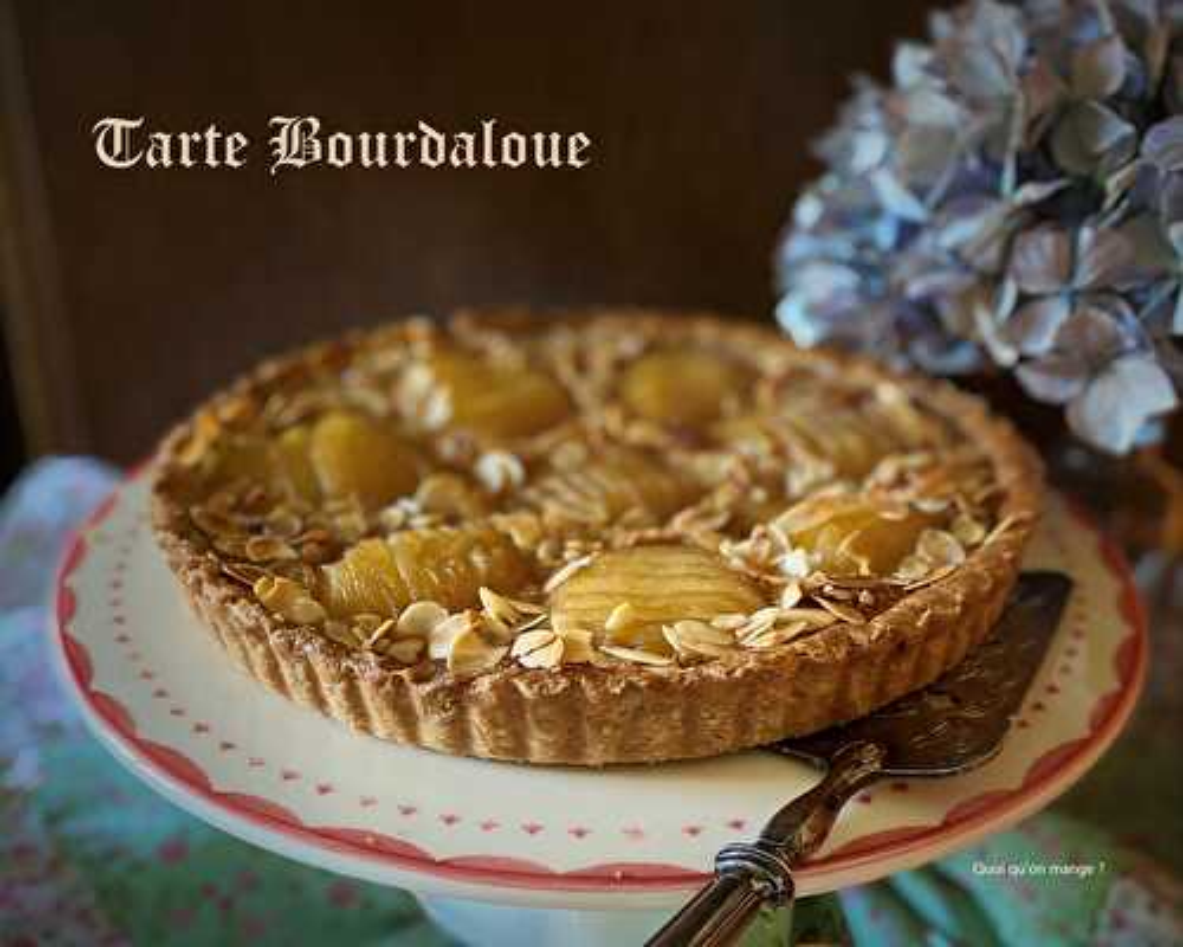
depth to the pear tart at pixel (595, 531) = 0.639 m
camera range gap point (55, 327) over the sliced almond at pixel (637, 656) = 0.264 m
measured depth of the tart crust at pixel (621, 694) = 0.539 m
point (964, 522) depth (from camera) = 0.625 m
